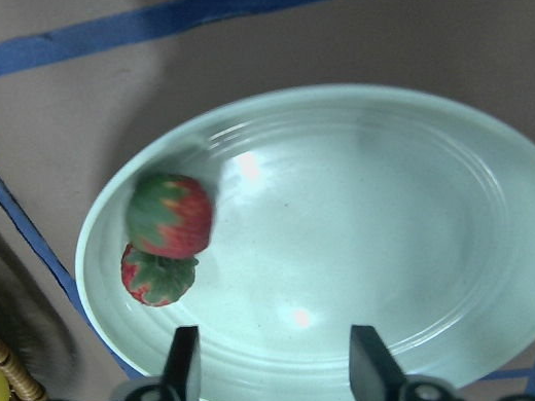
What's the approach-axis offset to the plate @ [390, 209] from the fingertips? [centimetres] 3.7
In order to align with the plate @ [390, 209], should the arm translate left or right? right
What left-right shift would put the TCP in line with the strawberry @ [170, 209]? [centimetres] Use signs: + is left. +3.7
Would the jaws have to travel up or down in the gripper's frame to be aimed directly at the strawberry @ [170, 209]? up
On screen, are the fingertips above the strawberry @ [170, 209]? no
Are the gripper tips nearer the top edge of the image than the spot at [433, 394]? yes
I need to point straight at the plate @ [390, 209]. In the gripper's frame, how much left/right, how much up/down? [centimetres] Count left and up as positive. [-4.5, +4.1]
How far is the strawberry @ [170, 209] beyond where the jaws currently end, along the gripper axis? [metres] 0.018
